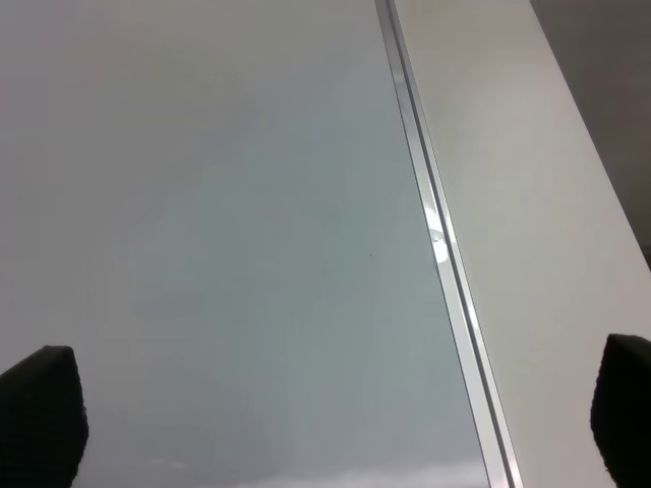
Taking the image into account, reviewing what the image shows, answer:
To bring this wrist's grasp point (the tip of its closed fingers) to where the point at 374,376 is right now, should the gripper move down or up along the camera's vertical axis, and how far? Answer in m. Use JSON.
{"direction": "down", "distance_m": 0.054}

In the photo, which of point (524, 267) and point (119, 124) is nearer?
point (524, 267)

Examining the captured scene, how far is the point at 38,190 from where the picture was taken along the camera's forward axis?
0.48 meters

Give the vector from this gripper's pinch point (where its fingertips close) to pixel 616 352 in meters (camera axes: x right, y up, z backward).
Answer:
(0.050, 0.010, 0.007)

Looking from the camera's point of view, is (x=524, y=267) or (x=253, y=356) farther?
(x=524, y=267)

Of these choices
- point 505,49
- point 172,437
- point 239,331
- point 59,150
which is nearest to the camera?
point 172,437

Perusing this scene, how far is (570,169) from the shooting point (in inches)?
19.14

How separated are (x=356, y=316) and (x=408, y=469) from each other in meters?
0.10

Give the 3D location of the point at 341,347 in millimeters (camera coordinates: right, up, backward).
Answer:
(9, -67, -406)

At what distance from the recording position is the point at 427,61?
56.1cm

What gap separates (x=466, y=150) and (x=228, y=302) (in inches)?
8.90

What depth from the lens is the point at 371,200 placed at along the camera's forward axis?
1.560 feet

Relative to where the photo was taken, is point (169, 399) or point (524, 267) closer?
point (169, 399)

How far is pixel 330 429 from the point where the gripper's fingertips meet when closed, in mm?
267

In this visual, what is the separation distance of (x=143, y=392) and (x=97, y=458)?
0.04 m

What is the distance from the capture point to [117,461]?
0.36 metres

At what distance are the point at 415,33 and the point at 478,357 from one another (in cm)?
32.7

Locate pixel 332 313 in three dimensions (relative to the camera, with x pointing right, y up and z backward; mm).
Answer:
(3, -47, -420)

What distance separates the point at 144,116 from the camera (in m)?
0.53

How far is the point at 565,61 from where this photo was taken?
2.537 ft

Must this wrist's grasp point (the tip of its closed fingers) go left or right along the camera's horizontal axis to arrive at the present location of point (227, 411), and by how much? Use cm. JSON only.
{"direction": "left", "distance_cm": 6.4}

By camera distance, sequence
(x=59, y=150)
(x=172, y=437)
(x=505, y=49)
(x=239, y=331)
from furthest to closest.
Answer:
(x=505, y=49) → (x=59, y=150) → (x=239, y=331) → (x=172, y=437)

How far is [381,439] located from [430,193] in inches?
7.67

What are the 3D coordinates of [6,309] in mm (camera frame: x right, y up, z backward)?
(-216, -44, -421)

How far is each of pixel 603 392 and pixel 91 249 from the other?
39.8cm

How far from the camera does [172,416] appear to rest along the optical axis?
1.242ft

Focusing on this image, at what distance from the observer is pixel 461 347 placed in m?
0.41
